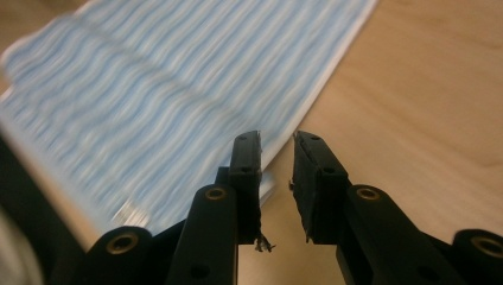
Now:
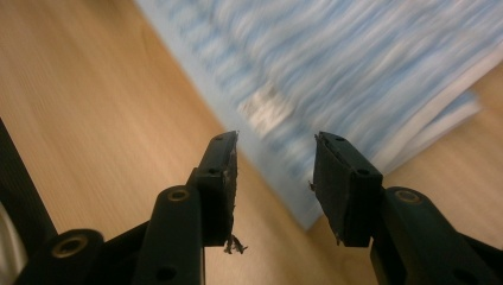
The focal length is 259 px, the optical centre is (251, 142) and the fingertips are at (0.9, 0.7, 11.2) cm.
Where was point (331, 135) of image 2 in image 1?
[307, 134]
